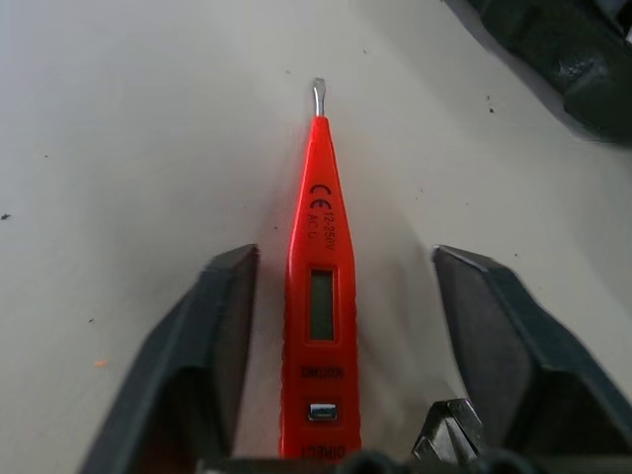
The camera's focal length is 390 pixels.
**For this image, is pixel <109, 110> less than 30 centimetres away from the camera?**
yes

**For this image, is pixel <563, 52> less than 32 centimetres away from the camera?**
yes

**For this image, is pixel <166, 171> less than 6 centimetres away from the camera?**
no

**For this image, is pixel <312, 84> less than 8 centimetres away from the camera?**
no

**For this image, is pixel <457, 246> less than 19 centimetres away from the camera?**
yes

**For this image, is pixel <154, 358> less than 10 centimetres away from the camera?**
yes

